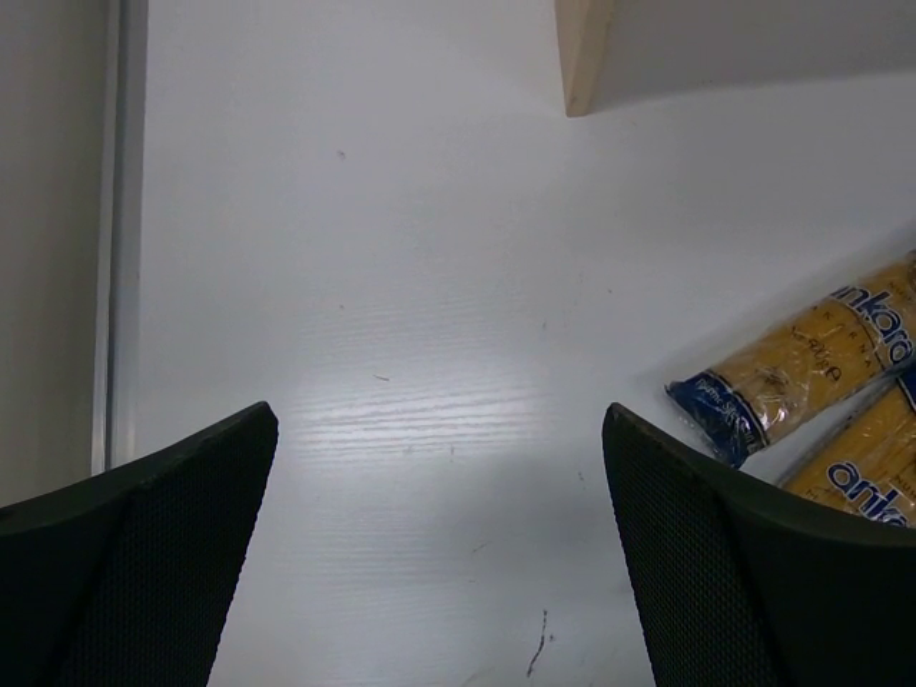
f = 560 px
- For the packet located at 850,339, what's the left/right correction for the gripper?
- 23.8 centimetres to the right
- how far forward along the gripper's axis is the packet located at 850,339 relative to the finger tips
- 13.4 centimetres
